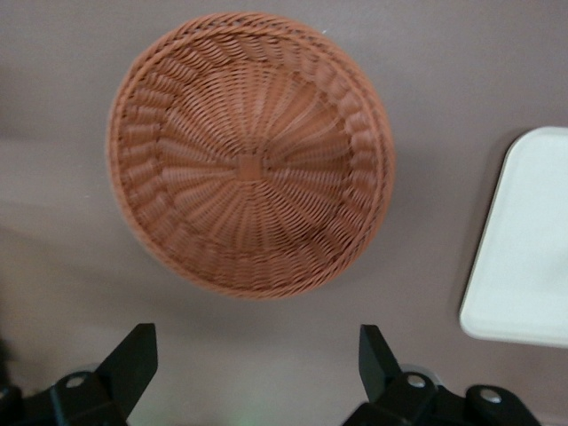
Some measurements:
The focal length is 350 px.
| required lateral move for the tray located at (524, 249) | right |
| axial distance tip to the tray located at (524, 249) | 242 mm |
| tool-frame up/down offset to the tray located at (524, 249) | down by 27 mm |
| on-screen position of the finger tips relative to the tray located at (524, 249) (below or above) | below |
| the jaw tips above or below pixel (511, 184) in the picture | below |
